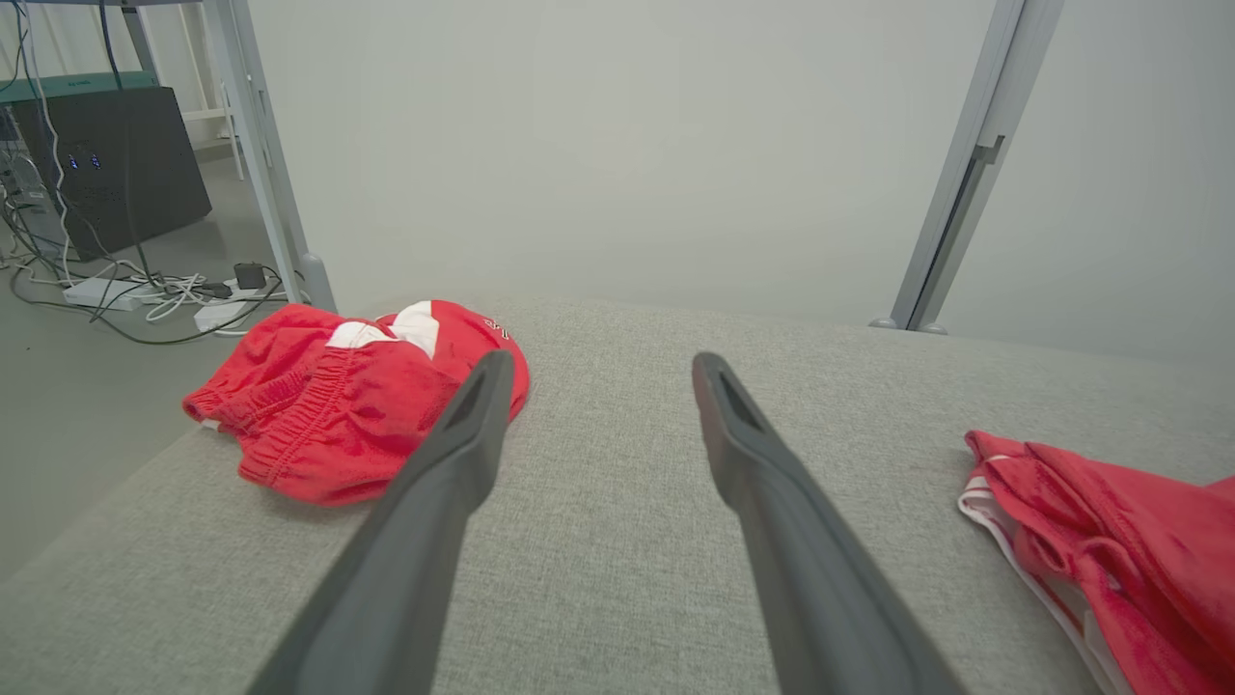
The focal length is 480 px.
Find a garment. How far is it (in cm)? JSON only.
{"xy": [332, 387], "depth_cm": 22.7}
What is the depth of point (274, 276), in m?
1.276
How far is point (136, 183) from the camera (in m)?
1.459
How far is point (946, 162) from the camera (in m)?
0.589
